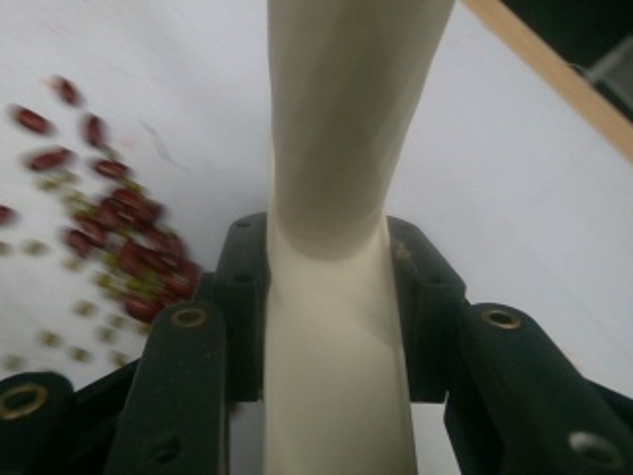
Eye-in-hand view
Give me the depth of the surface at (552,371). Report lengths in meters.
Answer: 0.062 meters.
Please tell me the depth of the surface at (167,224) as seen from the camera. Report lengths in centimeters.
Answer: 16.9 centimeters.
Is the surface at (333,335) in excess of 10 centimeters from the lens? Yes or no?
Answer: No.
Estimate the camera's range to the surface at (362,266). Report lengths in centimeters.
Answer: 9.2 centimeters.
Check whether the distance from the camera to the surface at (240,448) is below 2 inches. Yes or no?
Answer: No.
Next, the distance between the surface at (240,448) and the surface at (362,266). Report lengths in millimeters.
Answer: 84 millimeters.
